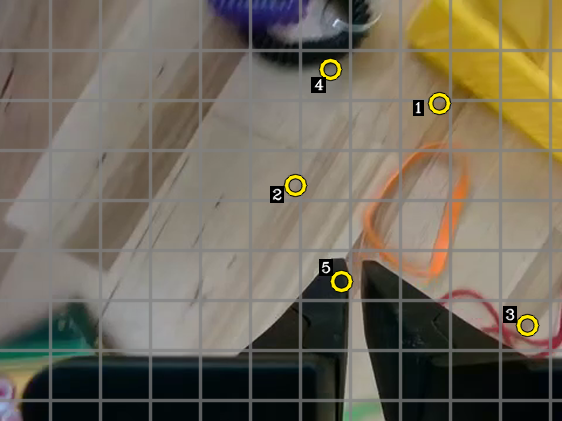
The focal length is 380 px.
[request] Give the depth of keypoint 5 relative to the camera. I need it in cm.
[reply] 8.6 cm
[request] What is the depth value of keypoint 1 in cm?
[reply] 17.5 cm
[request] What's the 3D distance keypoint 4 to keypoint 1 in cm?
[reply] 5.5 cm
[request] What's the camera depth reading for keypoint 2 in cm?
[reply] 17.2 cm
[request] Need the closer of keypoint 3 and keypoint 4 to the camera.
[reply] keypoint 4
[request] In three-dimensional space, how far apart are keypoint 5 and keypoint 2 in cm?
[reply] 9.1 cm
